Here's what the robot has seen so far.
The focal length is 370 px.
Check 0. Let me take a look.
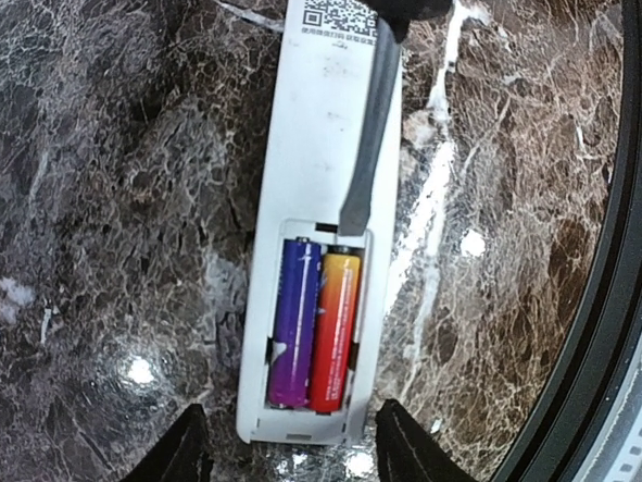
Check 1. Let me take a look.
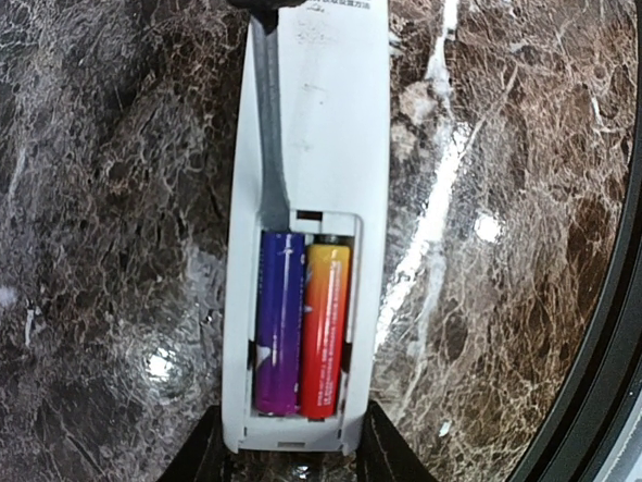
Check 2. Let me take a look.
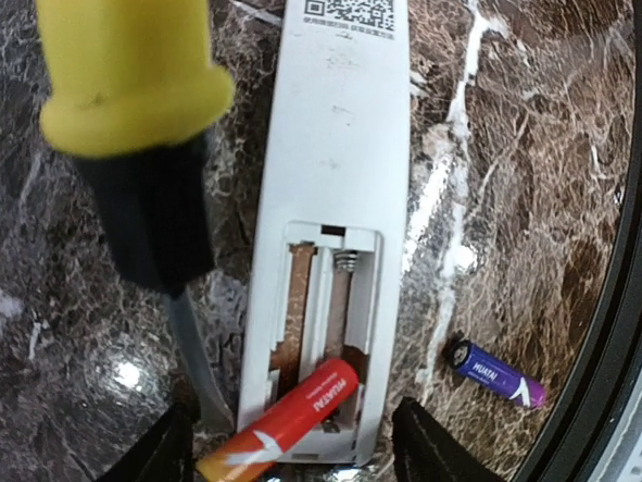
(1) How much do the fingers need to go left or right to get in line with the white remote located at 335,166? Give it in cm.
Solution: 1 centimeter to the right
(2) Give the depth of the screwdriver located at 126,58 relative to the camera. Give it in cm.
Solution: approx. 3 centimeters
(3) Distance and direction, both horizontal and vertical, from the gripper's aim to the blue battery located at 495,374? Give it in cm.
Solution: 6 centimeters to the right, then 1 centimeter up
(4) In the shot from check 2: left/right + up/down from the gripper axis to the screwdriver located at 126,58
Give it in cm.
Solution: 2 centimeters to the left, then 9 centimeters up
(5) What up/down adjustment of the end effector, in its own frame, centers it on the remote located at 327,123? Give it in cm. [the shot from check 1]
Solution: 7 centimeters up
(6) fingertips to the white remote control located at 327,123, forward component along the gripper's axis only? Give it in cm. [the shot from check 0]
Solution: approx. 3 centimeters
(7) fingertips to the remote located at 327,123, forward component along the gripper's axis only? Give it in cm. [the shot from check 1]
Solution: approx. 2 centimeters
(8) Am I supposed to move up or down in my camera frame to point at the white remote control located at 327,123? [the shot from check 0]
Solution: up
